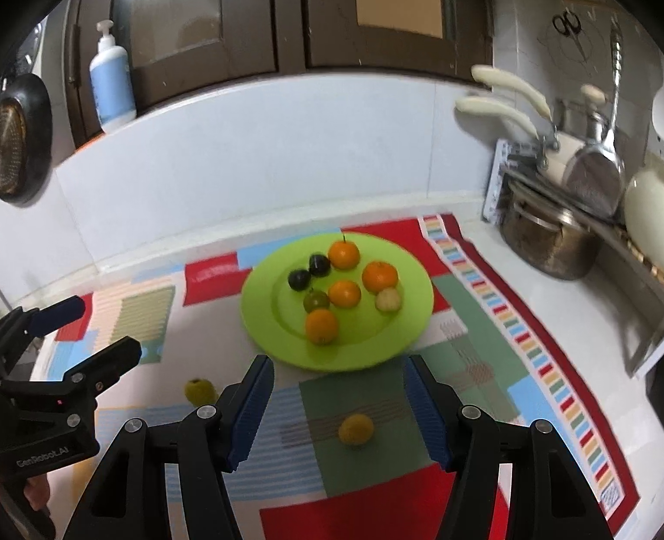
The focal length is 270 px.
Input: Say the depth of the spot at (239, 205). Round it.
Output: ~36 centimeters.
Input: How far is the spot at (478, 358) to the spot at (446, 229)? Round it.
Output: ~24 centimeters.
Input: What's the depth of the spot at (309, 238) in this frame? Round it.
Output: ~38 centimeters.
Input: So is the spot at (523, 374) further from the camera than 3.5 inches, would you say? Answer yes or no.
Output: Yes.
